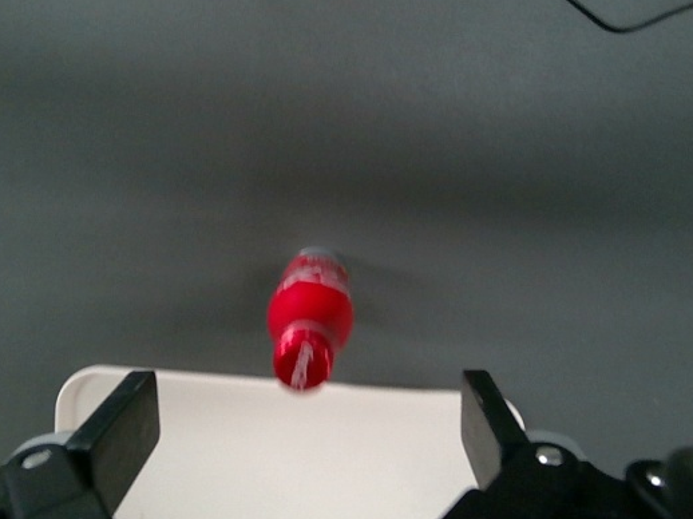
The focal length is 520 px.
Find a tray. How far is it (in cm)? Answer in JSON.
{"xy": [384, 456], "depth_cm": 42.5}
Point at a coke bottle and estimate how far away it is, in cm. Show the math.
Pixel: (311, 317)
Edge pixels: (270, 301), (346, 341)
Size in the image = √((346 - 270)² + (341 - 301)²) = 86 px
Real size ≈ 5.0 cm
Distance from the camera = focal length × real size / size in the image = 520 × 5.0 / 86 = 30.2 cm
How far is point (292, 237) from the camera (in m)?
0.411
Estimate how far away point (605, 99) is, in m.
0.408
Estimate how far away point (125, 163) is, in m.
0.403
